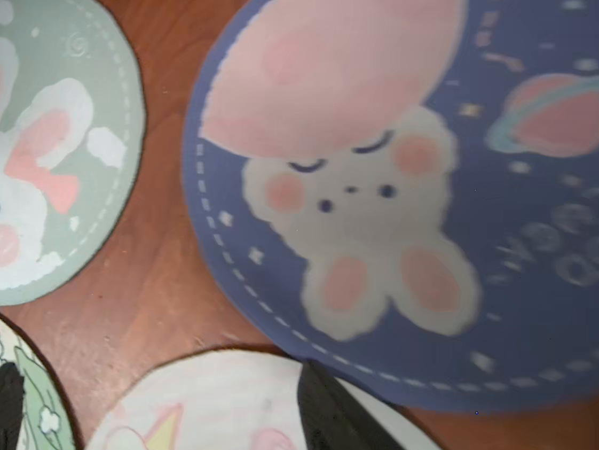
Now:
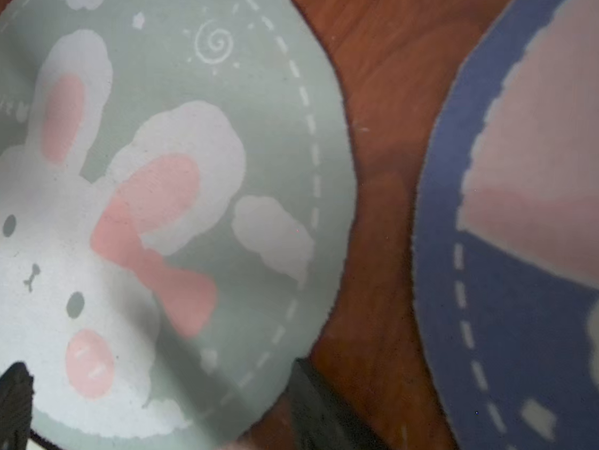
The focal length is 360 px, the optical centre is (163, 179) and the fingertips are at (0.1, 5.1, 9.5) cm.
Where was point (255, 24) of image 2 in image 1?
[98, 35]
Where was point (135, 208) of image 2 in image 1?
[33, 144]
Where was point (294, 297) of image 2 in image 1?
[117, 177]
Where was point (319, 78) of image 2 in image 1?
[128, 63]
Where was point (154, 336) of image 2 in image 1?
[43, 217]
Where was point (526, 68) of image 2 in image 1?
[228, 61]
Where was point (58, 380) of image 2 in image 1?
out of view
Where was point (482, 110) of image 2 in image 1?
[211, 81]
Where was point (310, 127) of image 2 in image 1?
[124, 89]
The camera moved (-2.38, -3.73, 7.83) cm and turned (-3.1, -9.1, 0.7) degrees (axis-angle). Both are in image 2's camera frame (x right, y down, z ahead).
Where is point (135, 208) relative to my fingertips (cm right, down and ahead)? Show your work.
Match in image 1: (33, 144)
Lens distortion: small
Corrected for the turn = (33, 144) rotated by (3.1, 9.1, -0.7) degrees = (94, 127)
Shift in y = 127 - 208 = -81 px
Pixels from centre = 127 - 179 = -52 px
Depth = (focal length * move down - pixels from centre * move ahead) / shift = (360 * (-3.73) - (-52) * 7.83) / (-81) = (-1342.8 - (-407.16)) / (-81) = -935.64 / (-81) = 11.6 cm
Right of the camera = (x - centre x) * depth / focal length = (135 - 163) * 11.6 / 360 = -0.9 cm
Down from the camera = (y - centre y) * depth / focal length = (208 - 179) * 11.6 / 360 = 0.9 cm
From the fingertips = (right, down, depth) - fingertips = (-0.9, 0.9, 11.6) - (0.1, 5.1, 9.5) = (-1.0, -4.2, 2.1) cm
Between the fingers? no
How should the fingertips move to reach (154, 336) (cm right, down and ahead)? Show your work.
Match in image 1: (43, 217)
Lens distortion: small
Corrected for the turn = (43, 217) rotated by (3.1, 9.1, -0.7) degrees = (105, 197)
Shift in y = 197 - 336 = -139 px
Pixels from centre = 197 - 179 = 18 px
Depth = (focal length * move down - pixels from centre * move ahead) / shift = (360 * (-3.73) - 18 * 7.83) / (-139) = (-1342.8 - 140.94) / (-139) = -1483.74 / (-139) = 10.7 cm
Right of the camera ~ -0.3 cm
Down from the camera ~ 4.3 cm
From the fingertips = (right, down, depth) - fingertips = (-0.3, 4.3, 10.7) - (0.1, 5.1, 9.5) = (-0.4, -0.8, 1.2) cm
Between the fingers? maybe
